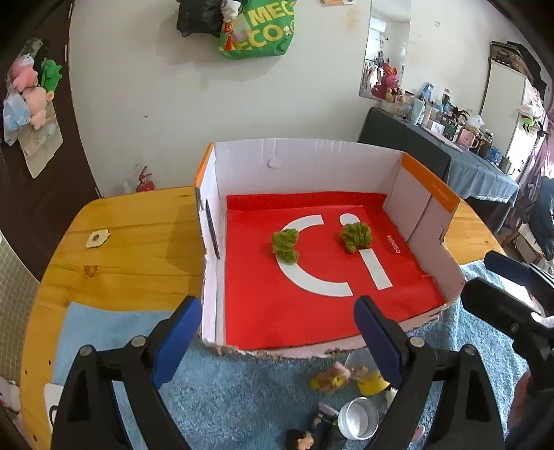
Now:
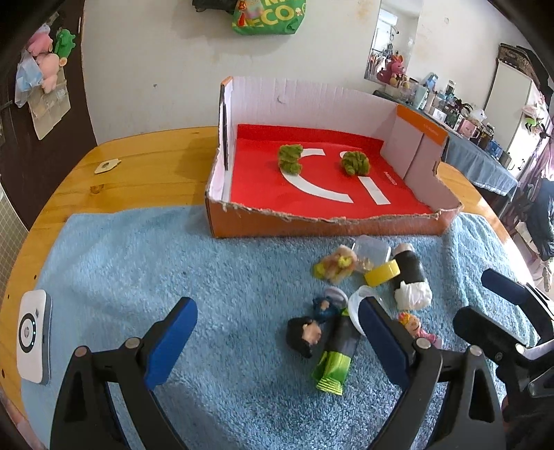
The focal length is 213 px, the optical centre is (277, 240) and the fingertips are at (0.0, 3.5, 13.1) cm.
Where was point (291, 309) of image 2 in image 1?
[289, 419]
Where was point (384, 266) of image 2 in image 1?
[376, 381]
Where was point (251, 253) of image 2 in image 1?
[250, 370]
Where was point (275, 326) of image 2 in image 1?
[276, 434]
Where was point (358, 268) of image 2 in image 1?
[352, 376]
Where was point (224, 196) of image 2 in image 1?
[219, 303]
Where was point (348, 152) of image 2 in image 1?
[349, 224]
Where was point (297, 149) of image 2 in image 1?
[292, 236]
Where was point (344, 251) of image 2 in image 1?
[338, 370]
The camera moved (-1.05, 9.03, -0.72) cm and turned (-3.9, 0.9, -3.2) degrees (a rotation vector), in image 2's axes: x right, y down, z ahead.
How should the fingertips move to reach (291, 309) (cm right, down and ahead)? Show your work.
Match in image 1: (289, 419)
Lens distortion: too large to triangulate
Depth by eye ~ 14.7 cm
Right of the camera ~ 1.0 cm
Down from the camera ~ 5.0 cm
From the fingertips = (right, down, depth) - fingertips = (1.0, 5.0, 14.7) - (0.0, 3.5, 13.1) = (1.0, 1.5, 1.6) cm
Between the fingers? no
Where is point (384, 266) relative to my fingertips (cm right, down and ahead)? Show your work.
Match in image 1: (376, 381)
Lens distortion: too large to triangulate
Depth by eye ~ 14.8 cm
Right of the camera ~ 8.2 cm
Down from the camera ~ 2.0 cm
From the fingertips = (right, down, depth) - fingertips = (8.2, 2.0, 14.8) - (0.0, 3.5, 13.1) = (8.2, -1.5, 1.7) cm
Between the fingers? no
